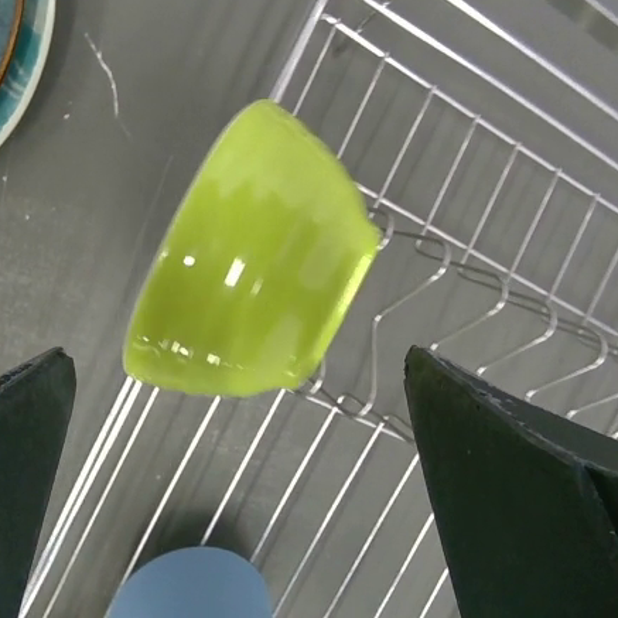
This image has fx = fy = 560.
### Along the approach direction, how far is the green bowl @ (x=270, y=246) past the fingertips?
0.9 inches

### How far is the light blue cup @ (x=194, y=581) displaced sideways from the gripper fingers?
1.0 inches to the left

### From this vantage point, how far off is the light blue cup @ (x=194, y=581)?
10.6 inches

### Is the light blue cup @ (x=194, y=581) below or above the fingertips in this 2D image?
below

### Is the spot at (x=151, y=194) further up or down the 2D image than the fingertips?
up

